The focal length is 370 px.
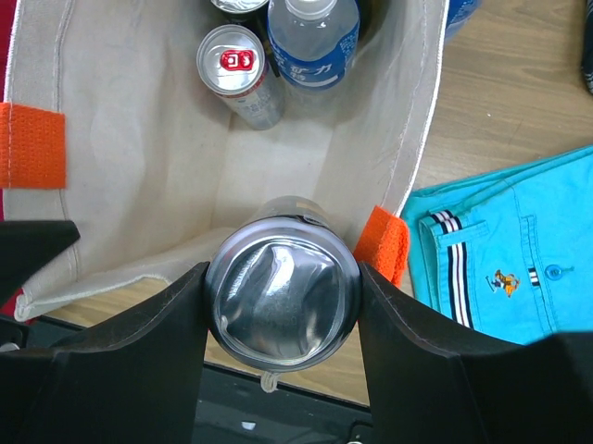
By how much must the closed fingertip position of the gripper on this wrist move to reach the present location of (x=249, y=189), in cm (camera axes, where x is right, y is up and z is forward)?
(-4.9, 5.9, 25.8)

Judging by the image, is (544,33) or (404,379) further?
(544,33)

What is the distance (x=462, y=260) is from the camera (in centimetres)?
36.3

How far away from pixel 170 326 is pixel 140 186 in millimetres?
190

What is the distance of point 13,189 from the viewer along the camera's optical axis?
0.555 ft

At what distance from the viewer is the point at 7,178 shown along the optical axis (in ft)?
0.55

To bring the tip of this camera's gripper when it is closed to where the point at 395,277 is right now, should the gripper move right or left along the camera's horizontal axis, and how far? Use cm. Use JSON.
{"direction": "right", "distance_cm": 4.7}

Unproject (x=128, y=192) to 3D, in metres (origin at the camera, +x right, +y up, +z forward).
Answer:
(-0.115, 0.021, 0.243)

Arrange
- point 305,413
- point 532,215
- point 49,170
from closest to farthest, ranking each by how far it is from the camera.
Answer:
point 49,170 → point 532,215 → point 305,413

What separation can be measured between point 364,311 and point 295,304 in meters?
0.02

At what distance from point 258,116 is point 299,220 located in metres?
0.24

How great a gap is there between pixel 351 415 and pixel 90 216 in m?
0.36

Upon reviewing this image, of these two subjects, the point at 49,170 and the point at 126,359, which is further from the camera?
the point at 49,170

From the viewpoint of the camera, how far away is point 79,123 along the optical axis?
20.7 cm

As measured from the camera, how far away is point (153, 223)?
0.919ft

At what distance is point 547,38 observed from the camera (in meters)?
0.38

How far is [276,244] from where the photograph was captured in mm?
124

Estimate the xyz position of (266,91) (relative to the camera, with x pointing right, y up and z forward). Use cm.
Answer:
(-2.7, 11.0, 30.0)

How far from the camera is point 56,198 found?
0.19 metres

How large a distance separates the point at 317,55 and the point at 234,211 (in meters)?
0.21

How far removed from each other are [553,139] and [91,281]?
44.2 cm

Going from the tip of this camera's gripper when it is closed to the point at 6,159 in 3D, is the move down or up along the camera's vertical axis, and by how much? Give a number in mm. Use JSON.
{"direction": "up", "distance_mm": 49}

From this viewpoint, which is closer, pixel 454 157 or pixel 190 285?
pixel 190 285

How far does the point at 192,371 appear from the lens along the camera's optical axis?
109mm

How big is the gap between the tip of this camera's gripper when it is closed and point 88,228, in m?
0.13

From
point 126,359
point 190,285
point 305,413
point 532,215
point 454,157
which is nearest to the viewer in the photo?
point 126,359

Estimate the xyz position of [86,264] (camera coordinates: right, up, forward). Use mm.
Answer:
(-120, -23, 204)
